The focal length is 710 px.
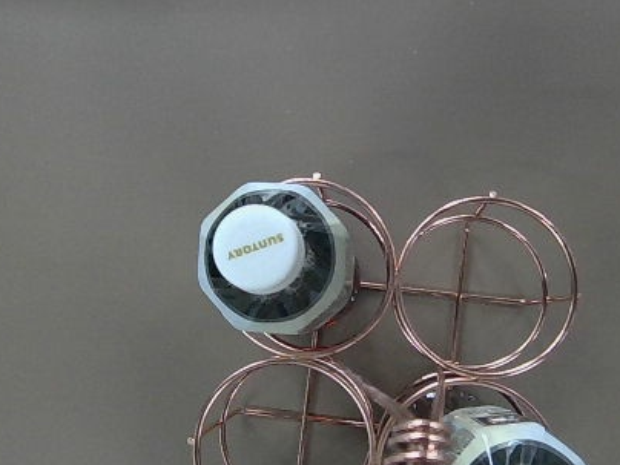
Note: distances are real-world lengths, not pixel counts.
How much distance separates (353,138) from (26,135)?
21.5cm

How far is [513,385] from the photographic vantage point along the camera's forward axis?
43.5cm

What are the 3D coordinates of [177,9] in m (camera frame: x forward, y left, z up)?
(0.488, 0.088, 0.147)

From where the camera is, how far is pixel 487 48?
1.532 ft

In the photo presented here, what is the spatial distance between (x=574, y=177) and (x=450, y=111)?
9.0 centimetres

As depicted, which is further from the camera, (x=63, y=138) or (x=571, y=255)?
(x=63, y=138)

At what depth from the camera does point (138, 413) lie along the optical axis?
1.492ft

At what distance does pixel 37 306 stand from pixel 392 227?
0.770 feet

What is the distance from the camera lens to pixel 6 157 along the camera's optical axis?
48.4cm

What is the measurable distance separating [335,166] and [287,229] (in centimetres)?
21.9

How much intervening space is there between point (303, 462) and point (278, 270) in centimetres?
23.1

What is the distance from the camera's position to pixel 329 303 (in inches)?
11.12

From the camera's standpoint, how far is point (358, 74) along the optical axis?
1.548 ft

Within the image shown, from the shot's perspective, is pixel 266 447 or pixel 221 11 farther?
pixel 221 11

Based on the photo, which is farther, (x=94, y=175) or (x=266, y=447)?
(x=94, y=175)

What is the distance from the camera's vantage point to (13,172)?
1.583 feet

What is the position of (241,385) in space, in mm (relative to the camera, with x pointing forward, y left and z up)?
(452, 43, -98)

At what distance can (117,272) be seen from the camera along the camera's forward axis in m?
0.47

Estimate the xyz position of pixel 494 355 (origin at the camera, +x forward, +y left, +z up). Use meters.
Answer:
(0.440, -0.116, -0.077)

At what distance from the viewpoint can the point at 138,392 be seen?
0.46 metres

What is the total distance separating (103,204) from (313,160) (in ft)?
0.46
